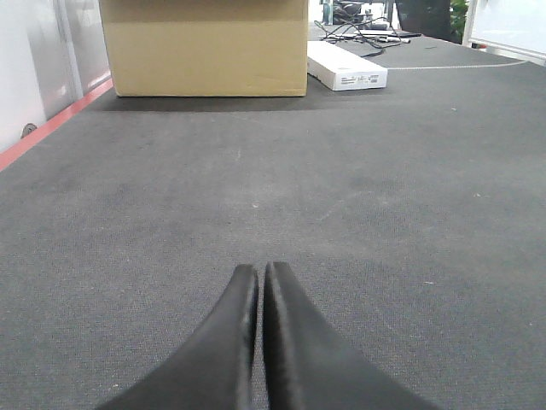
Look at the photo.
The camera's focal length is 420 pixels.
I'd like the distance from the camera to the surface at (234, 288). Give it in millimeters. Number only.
103
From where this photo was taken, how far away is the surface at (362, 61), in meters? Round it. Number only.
1.14
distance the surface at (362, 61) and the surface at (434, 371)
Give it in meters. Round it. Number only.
0.98
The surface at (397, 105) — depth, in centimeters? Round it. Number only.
91
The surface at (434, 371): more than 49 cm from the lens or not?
nope
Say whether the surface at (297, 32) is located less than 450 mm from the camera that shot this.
nope
